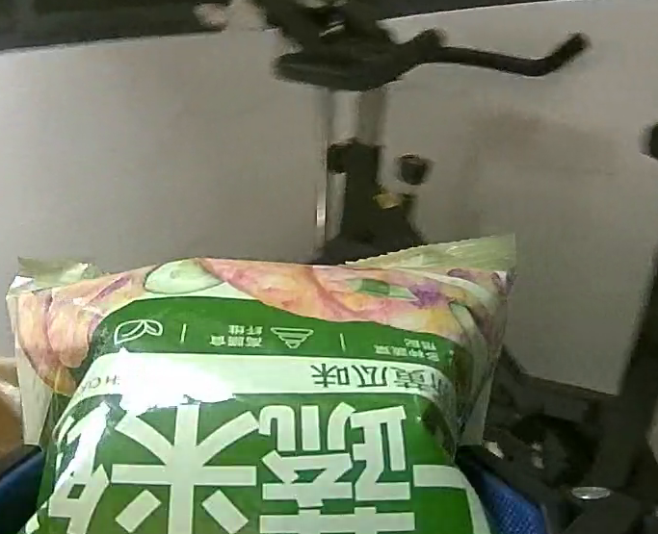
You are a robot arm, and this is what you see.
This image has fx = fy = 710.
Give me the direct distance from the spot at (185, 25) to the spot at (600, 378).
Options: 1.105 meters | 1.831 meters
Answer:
1.105 meters
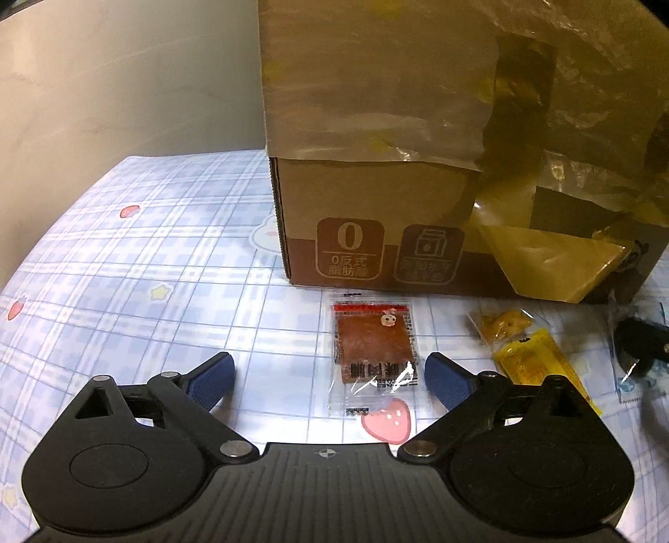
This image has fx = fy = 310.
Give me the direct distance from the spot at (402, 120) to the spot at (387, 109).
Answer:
0.010 meters
